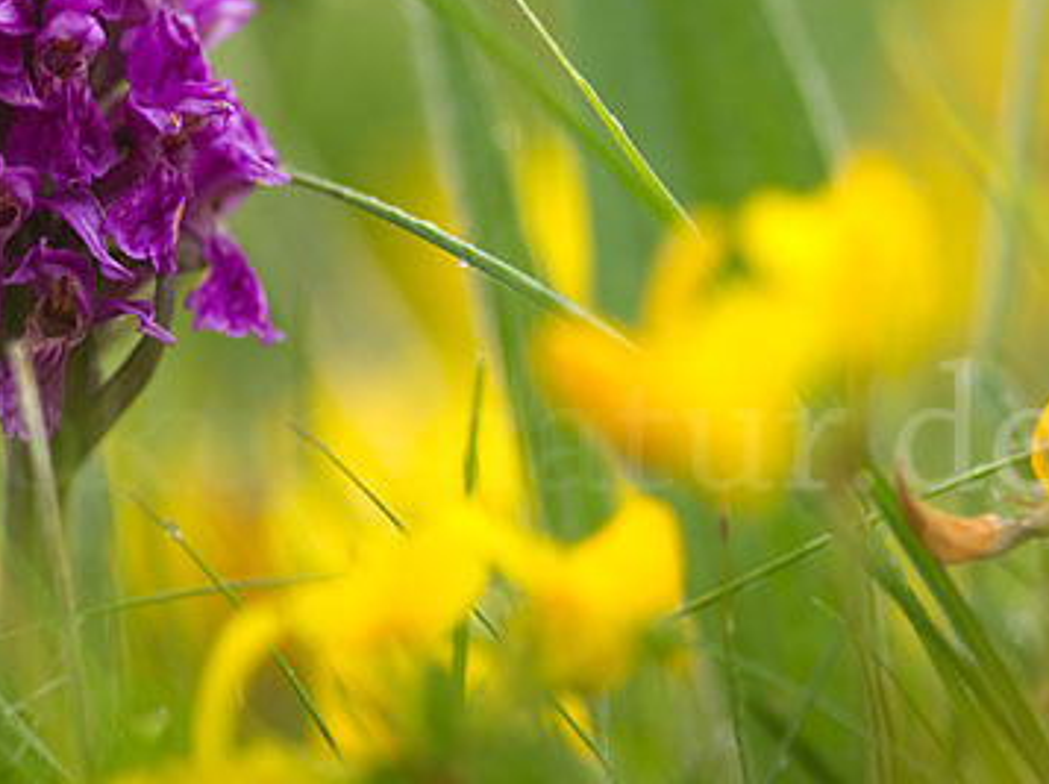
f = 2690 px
Compute the depth of the grass blade at (503, 315) in camera coordinates. [centimetres] -> 26.6 cm.
Compute the depth of the yellow wildflower cluster at (424, 615) in camera coordinates. [centimetres] -> 17.9 cm.
Compute the depth of the spot at pixel (480, 192) in camera coordinates. [centimetres] -> 27.0 cm.
Compute the depth of the spot at pixel (39, 259) in camera coordinates. [centimetres] -> 22.4 cm.
Compute the depth of the thin grass stalk at (54, 541) in camera coordinates. [centimetres] -> 19.1 cm.
Compute the depth of the spot at pixel (780, 80) in camera coordinates. [centimetres] -> 28.3 cm.
Quick one: depth of the spot at pixel (204, 127) in centimetres? -> 23.4 cm.
